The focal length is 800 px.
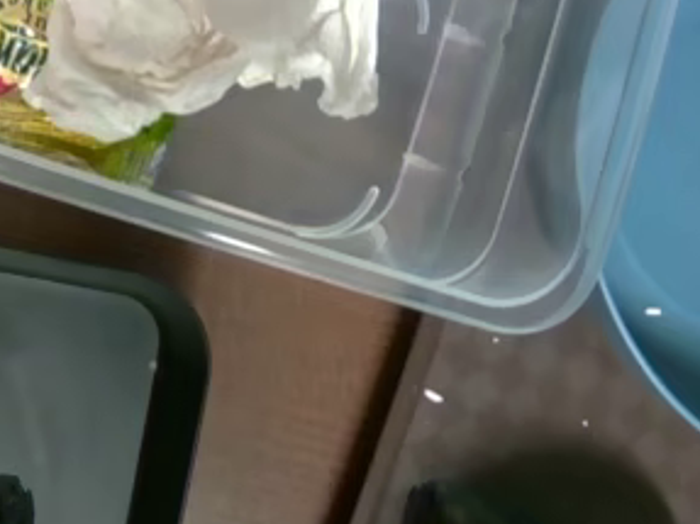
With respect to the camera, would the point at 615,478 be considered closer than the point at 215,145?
No

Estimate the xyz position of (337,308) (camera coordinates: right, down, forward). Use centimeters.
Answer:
(-0.5, 1.5, 27.1)

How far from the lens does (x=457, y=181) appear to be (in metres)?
0.278

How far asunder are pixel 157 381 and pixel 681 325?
0.189m

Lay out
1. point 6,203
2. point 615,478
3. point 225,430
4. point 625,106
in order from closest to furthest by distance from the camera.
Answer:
point 625,106, point 6,203, point 225,430, point 615,478

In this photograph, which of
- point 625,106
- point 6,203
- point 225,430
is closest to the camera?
point 625,106

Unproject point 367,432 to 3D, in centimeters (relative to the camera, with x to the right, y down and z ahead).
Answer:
(0.4, 5.8, 27.5)

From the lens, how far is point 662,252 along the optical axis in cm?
30.5

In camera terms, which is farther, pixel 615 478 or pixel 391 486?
pixel 615 478

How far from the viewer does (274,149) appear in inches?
10.12

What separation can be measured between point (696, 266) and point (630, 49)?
149 millimetres

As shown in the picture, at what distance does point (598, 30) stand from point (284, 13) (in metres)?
0.075

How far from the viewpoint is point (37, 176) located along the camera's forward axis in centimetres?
14.0

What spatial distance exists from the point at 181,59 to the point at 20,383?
0.117 m

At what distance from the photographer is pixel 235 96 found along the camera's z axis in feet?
0.826

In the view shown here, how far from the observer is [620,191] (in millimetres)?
179

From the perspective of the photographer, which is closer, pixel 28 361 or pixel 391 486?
pixel 28 361

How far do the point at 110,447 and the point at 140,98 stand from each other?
117 millimetres

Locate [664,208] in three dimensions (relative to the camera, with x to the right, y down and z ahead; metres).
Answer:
(0.110, -0.019, 0.304)

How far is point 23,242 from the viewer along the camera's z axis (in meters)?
0.235

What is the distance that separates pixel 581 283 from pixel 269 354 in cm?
11.7

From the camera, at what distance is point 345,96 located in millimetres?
218

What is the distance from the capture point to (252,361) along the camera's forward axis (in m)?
0.261
